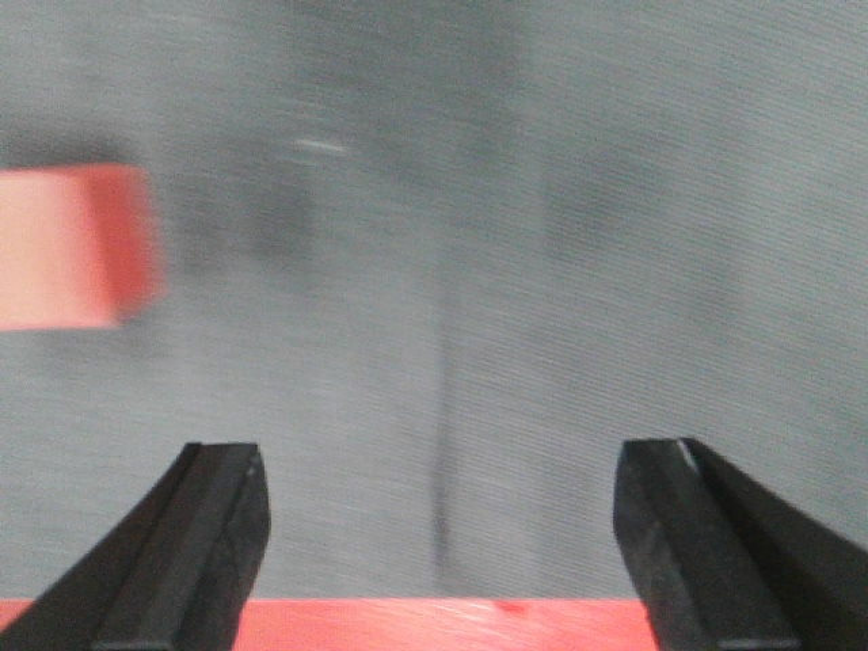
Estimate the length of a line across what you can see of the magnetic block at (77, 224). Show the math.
Physical size: about 3.6 cm
Edges: (76, 165), (80, 327)
Size in pixels = sqrt((80 - 76)^2 + (327 - 165)^2) = 162 px
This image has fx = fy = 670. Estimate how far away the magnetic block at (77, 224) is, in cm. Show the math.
Depth = focal length * physical size / size in pixels = 670 * 3.6 / 162 = 14.9 cm
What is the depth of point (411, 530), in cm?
20.7
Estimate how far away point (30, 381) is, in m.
0.195
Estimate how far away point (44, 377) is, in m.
0.195
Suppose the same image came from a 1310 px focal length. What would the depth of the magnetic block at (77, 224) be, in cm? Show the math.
Depth = focal length * physical size / size in pixels = 1310 * 3.6 / 162 = 29.1 cm
